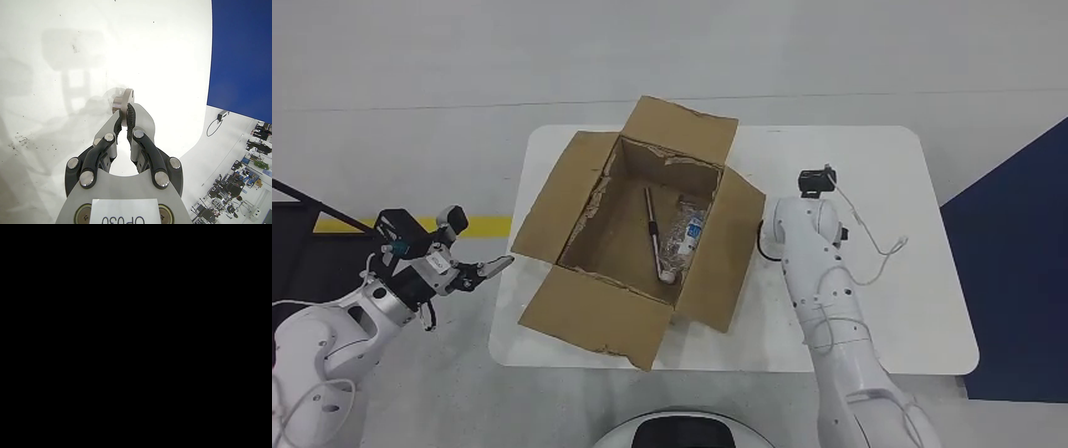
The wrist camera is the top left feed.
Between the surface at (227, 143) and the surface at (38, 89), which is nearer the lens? surface at (38, 89)
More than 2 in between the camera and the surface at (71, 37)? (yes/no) yes
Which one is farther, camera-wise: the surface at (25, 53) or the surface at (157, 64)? surface at (157, 64)
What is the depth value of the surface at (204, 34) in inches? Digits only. 7.9
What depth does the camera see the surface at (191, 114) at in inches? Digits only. 10.7
